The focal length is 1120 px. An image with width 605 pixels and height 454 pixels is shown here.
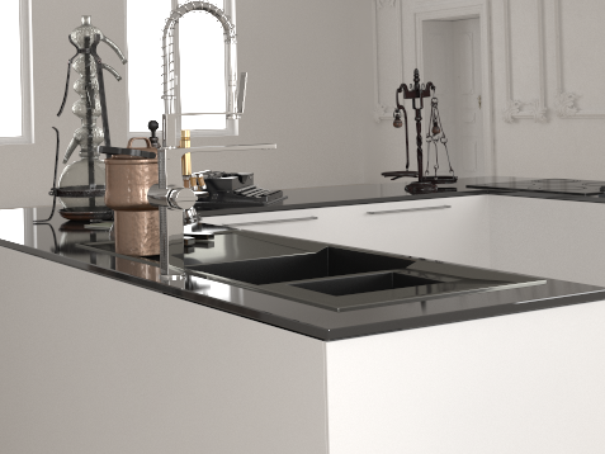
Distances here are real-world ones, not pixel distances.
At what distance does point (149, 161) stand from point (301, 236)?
1.45m

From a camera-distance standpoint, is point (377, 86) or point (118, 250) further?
point (377, 86)

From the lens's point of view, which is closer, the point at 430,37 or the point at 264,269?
the point at 264,269

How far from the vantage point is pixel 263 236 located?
9.86 feet

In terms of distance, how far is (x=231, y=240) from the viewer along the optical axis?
2971 mm

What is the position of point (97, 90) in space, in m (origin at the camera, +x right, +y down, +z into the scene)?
(-0.65, -0.43, 3.50)

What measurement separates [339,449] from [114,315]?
2.64ft

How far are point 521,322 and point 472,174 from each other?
14565 millimetres

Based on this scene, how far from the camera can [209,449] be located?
83.8 inches

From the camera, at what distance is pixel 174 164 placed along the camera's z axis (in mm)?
2305

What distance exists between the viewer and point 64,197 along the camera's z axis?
3.47m

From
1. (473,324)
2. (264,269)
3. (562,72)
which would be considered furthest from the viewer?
(562,72)

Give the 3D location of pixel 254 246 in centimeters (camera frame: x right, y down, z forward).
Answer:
(-12, 5, 285)

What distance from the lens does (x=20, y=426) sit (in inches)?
119

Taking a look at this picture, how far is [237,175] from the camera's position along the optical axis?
168 inches

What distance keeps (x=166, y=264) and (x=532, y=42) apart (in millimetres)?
12708

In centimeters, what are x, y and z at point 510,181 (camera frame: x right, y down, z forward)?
(86, -19, 475)

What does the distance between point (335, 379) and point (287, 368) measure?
0.12 meters

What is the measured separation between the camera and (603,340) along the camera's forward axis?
212cm

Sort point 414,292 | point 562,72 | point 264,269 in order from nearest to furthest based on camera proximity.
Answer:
point 414,292 < point 264,269 < point 562,72

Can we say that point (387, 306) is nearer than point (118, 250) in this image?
Yes

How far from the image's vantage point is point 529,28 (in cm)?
1439

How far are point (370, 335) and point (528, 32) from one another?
13164 millimetres
